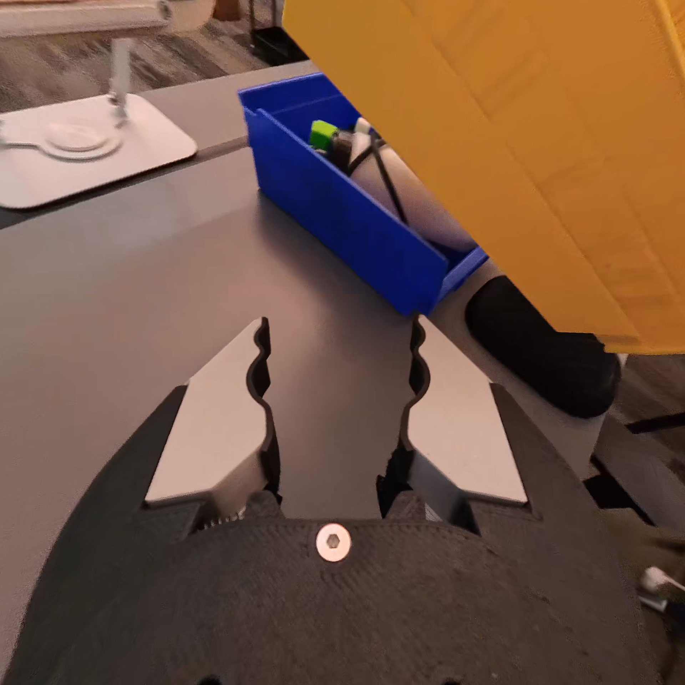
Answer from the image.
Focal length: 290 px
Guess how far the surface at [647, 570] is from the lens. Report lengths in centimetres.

24.7 cm

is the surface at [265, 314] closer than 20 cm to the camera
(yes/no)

no

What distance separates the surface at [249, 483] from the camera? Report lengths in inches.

2.7 in

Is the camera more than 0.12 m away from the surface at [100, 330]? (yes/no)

yes

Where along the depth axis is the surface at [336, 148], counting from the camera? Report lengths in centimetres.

28.6 cm

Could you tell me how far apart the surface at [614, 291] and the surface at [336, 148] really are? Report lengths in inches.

10.2 in

